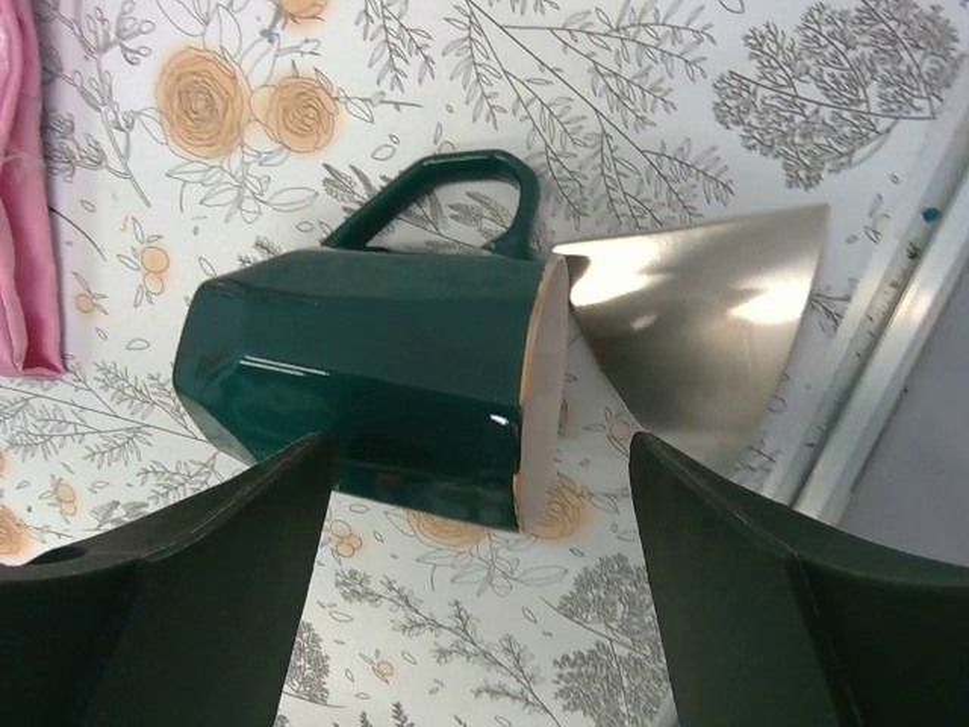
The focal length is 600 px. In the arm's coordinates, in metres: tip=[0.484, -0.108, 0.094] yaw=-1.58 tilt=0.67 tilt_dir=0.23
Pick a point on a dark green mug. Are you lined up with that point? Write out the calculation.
Dark green mug: at (418, 356)
Where the gripper would land if lowered vertically: (479, 446)
Offset right in the image ≈ -0.015 m
Offset up in the image ≈ 0.022 m
Image right, in the arm's axes = (cos(yaw), sin(yaw)) = (cos(-1.58), sin(-1.58)) = (-0.009, -1.000)
Image up, in the arm's axes = (-sin(yaw), cos(yaw)) = (1.000, -0.009)
Move = offset right × image right + offset up × image up = -0.015 × (-0.009, -1.000) + 0.022 × (1.000, -0.009) = (0.022, 0.015) m
Target = tip + move = (0.484, -0.108) + (0.022, 0.015) = (0.506, -0.093) m
Length of the move = √(0.022² + 0.015²) = 0.027 m
Lined up (within 0.02 m)? 0.027 ≥ 0.02, so no
